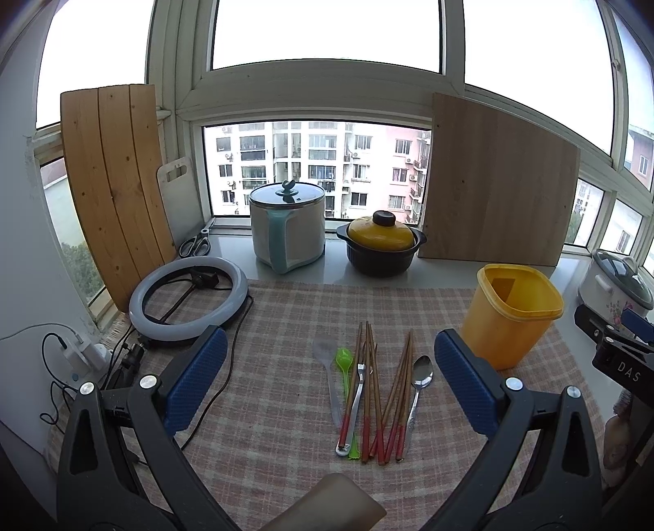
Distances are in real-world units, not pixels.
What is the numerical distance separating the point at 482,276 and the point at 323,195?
1.166 feet

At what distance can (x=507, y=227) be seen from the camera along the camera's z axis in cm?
55.9

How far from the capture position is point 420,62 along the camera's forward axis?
44.4 cm

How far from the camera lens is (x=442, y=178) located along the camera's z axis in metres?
0.526

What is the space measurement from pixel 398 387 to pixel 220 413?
245 millimetres

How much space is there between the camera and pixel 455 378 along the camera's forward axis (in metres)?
0.082

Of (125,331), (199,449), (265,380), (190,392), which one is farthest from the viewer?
(125,331)

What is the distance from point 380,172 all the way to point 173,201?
1.809 feet

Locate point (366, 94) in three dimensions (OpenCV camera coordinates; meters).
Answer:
(0.086, -0.369, 0.480)

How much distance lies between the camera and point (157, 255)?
0.493m

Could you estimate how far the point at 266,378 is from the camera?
0.319 metres

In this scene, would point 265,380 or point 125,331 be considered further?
point 125,331

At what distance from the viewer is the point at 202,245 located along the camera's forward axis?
2.018ft

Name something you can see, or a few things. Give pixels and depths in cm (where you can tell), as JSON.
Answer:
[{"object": "wooden board", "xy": [499, 188], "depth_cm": 51.8}, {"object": "metal spoon", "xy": [417, 390], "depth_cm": 30.2}, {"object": "clear spoon", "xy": [329, 376]}, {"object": "green spoon", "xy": [346, 392], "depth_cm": 30.4}, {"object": "checked cloth", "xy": [286, 311], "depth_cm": 43.8}, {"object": "ring light", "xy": [188, 300]}]

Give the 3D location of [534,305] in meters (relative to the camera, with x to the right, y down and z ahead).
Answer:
(0.345, 0.080, 0.311)

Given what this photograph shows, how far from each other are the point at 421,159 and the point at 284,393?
0.632m

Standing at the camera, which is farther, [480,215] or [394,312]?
[480,215]

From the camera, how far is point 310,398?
29.6cm
